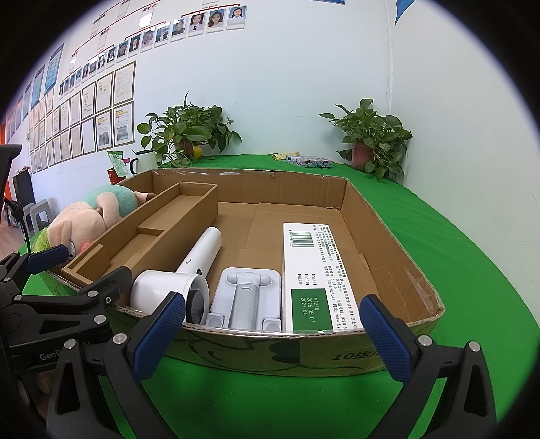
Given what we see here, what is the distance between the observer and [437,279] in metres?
0.240

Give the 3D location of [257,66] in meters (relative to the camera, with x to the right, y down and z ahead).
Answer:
(-0.081, -0.915, 0.857)

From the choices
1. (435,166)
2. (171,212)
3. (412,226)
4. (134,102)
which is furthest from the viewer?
(134,102)

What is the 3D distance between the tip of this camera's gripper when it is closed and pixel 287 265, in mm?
69

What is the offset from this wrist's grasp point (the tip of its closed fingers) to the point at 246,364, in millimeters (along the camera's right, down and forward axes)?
(-19, 55, -6)

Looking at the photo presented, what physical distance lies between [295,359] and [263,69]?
1.228m

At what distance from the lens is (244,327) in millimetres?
151

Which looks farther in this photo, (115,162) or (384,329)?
(115,162)

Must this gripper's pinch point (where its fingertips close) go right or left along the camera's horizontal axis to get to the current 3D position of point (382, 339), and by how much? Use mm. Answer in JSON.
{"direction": "right", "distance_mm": 49}

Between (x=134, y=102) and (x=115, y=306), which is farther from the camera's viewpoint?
(x=134, y=102)

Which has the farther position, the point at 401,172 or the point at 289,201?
the point at 401,172

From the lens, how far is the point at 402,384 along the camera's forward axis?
0.117m

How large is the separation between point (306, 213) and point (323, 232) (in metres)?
0.143

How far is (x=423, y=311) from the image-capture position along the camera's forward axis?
12.2 centimetres

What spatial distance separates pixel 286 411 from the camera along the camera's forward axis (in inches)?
4.32

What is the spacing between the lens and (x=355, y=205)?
12.66 inches

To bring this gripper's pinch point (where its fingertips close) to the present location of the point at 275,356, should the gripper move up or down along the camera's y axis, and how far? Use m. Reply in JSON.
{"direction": "down", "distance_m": 0.039}

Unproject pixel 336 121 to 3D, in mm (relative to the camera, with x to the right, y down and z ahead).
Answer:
(328, -571, 905)

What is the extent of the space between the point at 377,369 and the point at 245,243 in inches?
9.05

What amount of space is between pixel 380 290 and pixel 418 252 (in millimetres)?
176

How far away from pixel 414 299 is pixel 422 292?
0.039ft

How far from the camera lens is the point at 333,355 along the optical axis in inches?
4.35

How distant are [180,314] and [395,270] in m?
0.194

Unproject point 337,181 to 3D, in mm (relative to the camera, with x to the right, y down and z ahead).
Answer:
(129, -103, 386)

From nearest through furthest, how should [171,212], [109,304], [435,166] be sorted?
[109,304] < [171,212] < [435,166]

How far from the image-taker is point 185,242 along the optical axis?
0.241 meters

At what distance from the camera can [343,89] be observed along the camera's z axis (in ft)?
2.862
